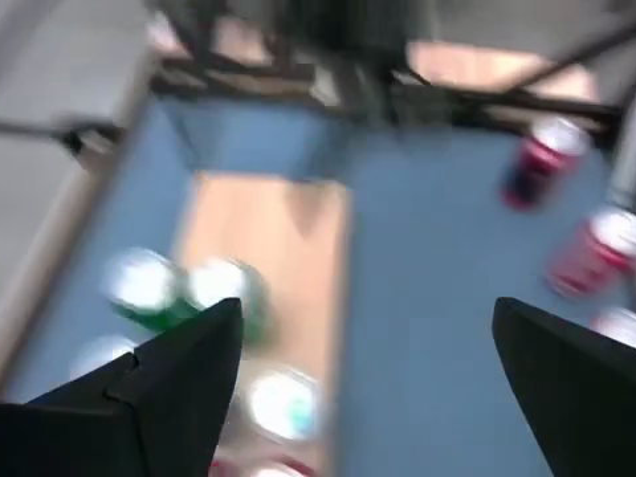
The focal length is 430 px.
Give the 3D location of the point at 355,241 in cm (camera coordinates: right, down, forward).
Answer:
(5.1, 0.5, 57.3)

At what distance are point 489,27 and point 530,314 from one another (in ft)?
7.75

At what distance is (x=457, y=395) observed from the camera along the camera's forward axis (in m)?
0.47

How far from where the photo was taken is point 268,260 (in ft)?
1.69

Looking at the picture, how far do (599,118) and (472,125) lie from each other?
0.632 feet

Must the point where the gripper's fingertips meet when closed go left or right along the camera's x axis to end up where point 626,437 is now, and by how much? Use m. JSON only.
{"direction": "right", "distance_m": 0.035}

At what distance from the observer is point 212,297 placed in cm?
36.3

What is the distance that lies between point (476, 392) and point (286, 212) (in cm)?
30.8

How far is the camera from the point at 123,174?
0.63 m

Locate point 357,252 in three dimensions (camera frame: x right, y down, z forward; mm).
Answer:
(52, 18, 564)

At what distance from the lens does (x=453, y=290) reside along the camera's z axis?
535mm

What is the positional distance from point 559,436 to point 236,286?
311mm

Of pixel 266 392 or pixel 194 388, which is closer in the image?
pixel 194 388

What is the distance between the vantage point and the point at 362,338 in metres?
0.51

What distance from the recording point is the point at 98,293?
1.763ft

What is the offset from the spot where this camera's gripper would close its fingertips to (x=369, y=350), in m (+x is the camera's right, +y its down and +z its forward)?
(0.047, 0.111, 0.391)

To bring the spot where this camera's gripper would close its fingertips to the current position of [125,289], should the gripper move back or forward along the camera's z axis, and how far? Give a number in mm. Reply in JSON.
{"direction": "forward", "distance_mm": 259}

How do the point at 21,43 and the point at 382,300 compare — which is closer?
the point at 382,300

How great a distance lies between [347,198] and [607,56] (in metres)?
0.37

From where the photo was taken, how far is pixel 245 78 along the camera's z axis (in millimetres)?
717

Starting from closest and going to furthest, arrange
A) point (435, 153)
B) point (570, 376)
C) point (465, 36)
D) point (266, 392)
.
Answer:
point (570, 376) → point (266, 392) → point (435, 153) → point (465, 36)

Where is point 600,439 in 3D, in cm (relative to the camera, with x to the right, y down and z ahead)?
(4.7, 3.3, 6.9)

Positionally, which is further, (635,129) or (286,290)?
(635,129)

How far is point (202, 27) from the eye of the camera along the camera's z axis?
0.781 ft

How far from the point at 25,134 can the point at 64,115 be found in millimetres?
171

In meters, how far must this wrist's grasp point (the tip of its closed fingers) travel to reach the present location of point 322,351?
0.36

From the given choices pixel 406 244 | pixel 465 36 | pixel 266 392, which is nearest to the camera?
pixel 266 392
